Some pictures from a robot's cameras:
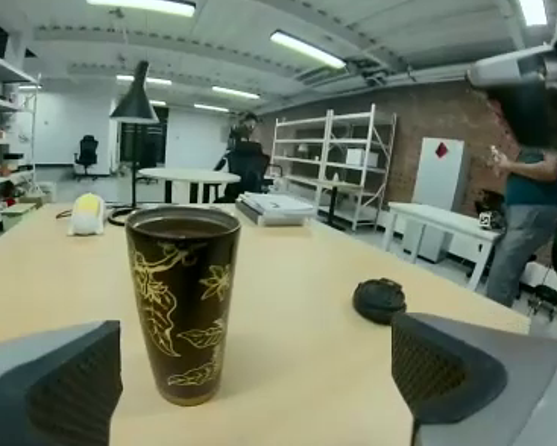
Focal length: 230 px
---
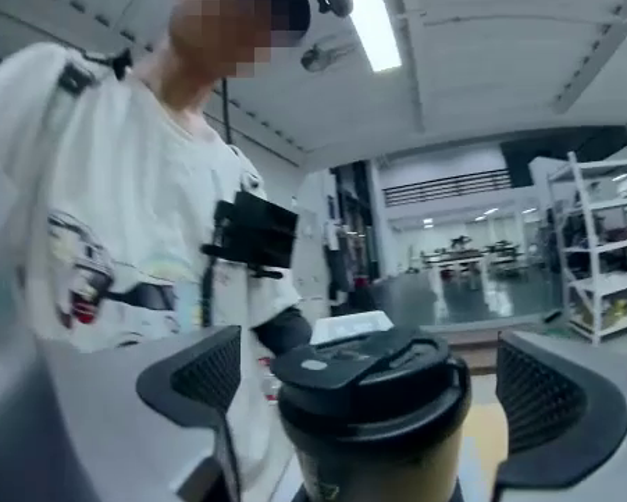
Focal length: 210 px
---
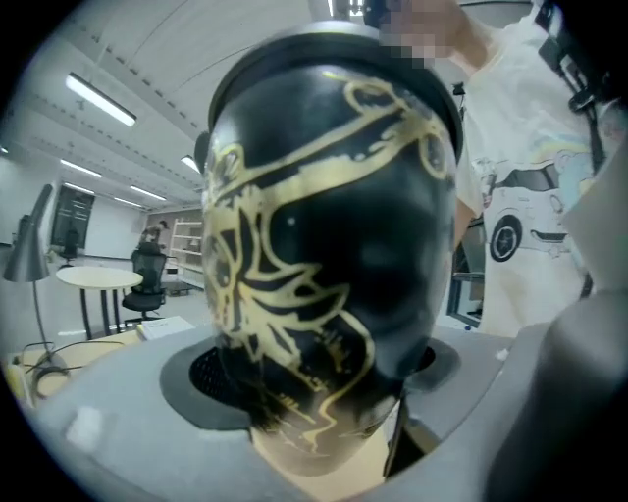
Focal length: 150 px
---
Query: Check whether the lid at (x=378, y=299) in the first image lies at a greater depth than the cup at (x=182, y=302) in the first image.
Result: yes
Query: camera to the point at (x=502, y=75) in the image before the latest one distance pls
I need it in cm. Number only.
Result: 105
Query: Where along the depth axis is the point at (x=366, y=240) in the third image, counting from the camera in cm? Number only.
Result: 8
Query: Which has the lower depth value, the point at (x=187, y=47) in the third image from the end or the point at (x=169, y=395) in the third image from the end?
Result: point at (x=169, y=395) in the third image from the end
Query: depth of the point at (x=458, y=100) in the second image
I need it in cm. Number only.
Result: 154
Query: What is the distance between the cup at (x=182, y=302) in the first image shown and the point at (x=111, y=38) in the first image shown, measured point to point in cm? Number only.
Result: 423
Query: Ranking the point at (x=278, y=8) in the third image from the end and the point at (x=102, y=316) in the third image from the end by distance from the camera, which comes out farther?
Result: point at (x=278, y=8) in the third image from the end
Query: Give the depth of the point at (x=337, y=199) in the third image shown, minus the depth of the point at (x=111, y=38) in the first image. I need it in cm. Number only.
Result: -220
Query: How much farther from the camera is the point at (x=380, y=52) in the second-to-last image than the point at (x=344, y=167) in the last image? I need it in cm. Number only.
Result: 83
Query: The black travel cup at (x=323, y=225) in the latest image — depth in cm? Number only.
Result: 8
